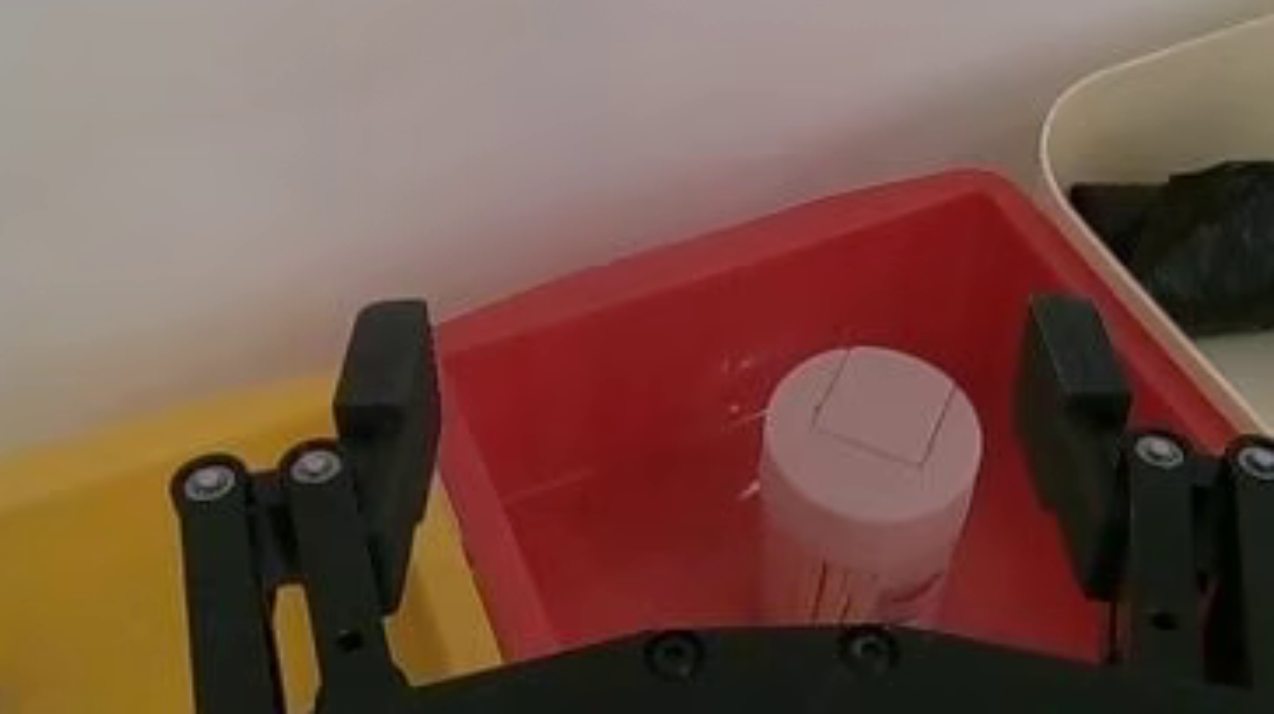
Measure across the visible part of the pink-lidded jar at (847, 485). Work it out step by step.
Actual size: about 4.8 cm
Edges: (760, 483), (970, 488)
Size in the image = sqrt((970 - 760)^2 + (488 - 483)^2) = 210 px
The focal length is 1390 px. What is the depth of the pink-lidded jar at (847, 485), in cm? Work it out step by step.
Distance from the camera = focal length * actual size / size in the image = 1390 * 4.8 / 210 = 31.8 cm
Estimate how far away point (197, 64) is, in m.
0.34
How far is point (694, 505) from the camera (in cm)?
40.7
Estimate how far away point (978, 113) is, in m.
0.47
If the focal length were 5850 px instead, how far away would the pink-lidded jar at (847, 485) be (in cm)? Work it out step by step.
Distance from the camera = focal length * actual size / size in the image = 5850 * 4.8 / 210 = 133.7 cm
